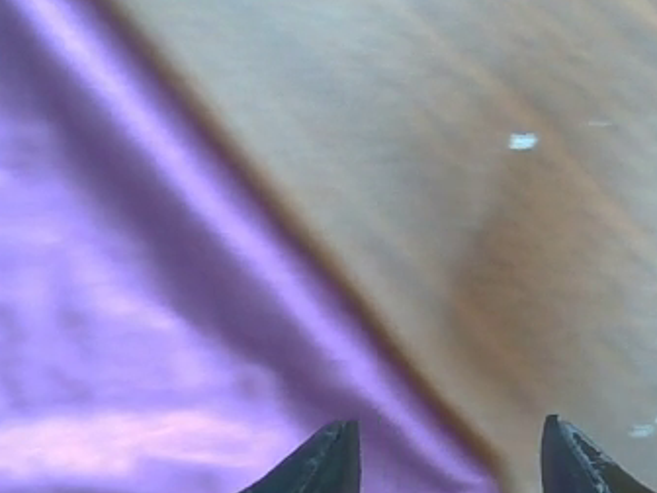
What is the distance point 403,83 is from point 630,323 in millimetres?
84

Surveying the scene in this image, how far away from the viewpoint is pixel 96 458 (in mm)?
232

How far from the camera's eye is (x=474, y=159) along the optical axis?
19.5 cm

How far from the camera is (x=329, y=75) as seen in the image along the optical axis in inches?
7.95

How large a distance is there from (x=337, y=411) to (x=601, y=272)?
0.081 m

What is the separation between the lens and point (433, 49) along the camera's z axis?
0.195 meters

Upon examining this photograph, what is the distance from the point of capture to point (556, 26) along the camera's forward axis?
0.187m

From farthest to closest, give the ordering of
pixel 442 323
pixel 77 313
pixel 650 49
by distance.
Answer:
1. pixel 77 313
2. pixel 442 323
3. pixel 650 49

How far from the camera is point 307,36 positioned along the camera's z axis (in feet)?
0.663

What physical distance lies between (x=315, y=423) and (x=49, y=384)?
0.256ft

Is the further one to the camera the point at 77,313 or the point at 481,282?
the point at 77,313

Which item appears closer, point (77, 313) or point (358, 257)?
point (358, 257)

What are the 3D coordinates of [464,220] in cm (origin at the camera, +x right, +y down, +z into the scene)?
(3.5, -0.7, 19.8)

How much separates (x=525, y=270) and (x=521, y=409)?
0.124 ft

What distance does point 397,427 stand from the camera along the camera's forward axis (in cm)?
20.9

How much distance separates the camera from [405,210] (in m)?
0.201

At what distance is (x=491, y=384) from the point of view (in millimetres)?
201

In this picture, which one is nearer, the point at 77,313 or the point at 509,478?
the point at 509,478

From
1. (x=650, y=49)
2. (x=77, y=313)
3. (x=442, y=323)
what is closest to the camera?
(x=650, y=49)

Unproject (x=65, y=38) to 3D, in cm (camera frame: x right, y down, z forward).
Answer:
(-6.6, -5.2, 21.7)

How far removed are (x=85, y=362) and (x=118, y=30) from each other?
90mm

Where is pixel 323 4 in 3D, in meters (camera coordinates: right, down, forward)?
(0.000, -0.059, 0.200)

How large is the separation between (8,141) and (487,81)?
128 millimetres
